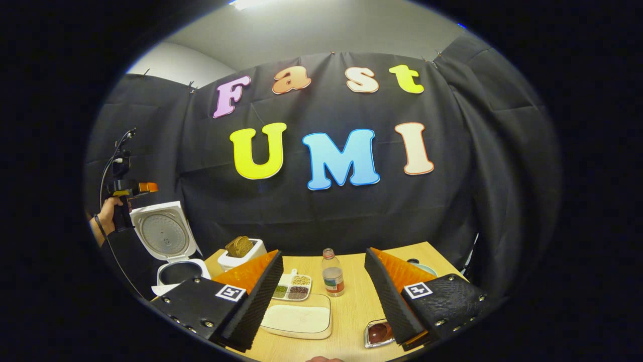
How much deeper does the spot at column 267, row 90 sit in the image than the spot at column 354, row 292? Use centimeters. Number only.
34.0
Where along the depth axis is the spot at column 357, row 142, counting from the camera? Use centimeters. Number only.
74.3
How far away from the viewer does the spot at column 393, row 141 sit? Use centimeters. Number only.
72.6
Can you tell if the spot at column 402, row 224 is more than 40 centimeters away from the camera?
Yes.
